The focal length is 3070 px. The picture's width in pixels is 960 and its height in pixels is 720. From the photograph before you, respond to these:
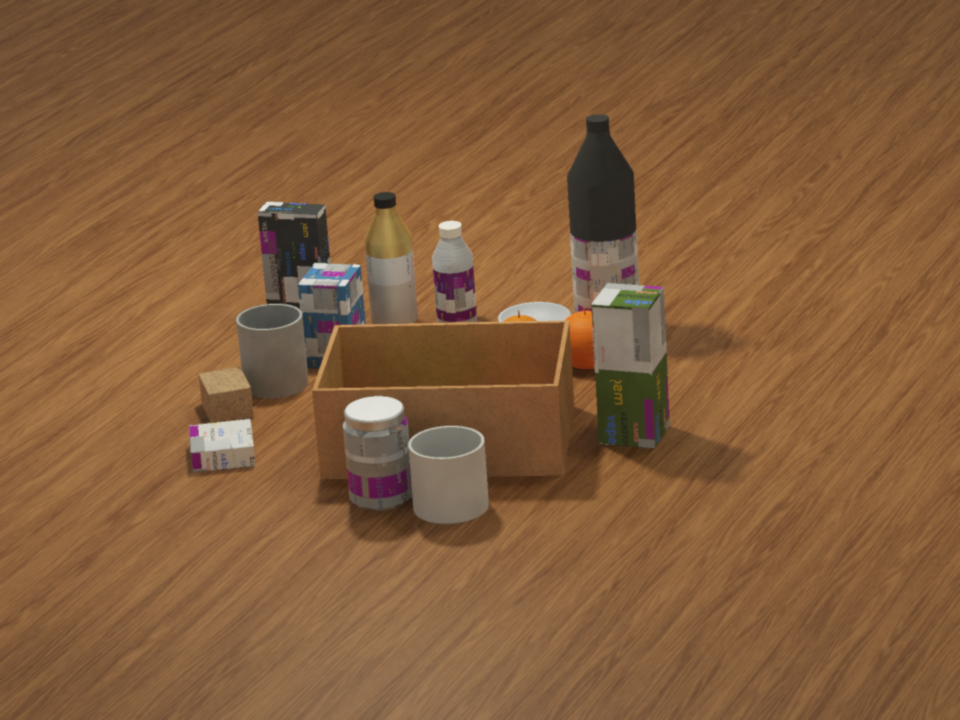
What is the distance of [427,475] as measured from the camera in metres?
3.632

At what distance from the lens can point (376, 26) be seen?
5.459m

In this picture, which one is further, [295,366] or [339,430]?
[295,366]

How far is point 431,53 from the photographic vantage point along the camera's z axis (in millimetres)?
5297

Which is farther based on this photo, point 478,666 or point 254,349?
point 254,349

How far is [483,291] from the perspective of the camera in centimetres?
430.2

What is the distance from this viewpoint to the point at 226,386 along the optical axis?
3.951 metres

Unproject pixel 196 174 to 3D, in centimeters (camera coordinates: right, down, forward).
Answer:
(-44.4, -29.1, 481.6)

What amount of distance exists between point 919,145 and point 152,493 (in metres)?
1.518

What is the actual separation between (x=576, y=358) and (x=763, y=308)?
32.4 centimetres

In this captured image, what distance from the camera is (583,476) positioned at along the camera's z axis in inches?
147.36

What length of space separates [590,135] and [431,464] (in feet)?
1.956

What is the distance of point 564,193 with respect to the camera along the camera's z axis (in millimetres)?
4634

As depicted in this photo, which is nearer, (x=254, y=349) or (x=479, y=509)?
(x=479, y=509)

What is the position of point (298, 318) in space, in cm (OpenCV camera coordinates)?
(-23.6, -5.4, 400.3)

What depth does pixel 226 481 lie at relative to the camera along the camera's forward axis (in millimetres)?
3795

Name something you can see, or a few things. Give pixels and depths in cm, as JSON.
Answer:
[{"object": "bottle", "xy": [390, 265], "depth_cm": 413.0}]

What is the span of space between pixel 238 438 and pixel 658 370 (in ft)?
1.743
